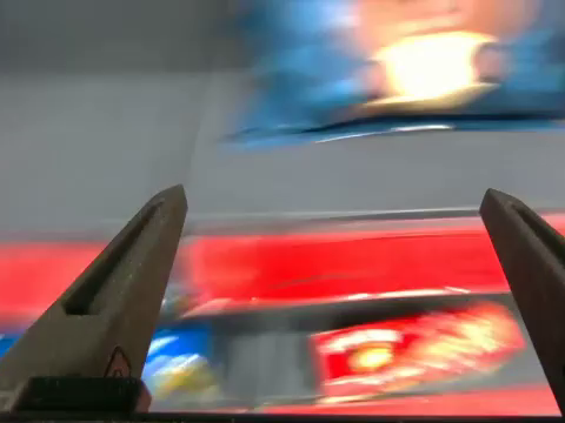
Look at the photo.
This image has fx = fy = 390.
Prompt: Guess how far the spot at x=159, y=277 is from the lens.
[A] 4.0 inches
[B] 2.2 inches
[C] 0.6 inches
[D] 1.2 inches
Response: [A]

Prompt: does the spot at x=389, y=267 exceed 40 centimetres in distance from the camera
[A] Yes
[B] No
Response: [B]

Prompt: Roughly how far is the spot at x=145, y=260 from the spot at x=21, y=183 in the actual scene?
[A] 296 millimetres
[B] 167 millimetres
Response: [B]

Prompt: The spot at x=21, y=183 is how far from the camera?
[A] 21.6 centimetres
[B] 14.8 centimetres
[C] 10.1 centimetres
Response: [A]

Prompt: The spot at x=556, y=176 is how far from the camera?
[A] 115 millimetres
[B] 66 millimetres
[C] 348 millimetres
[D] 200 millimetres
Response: [D]

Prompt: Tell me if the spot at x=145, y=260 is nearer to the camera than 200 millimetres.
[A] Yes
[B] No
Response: [A]

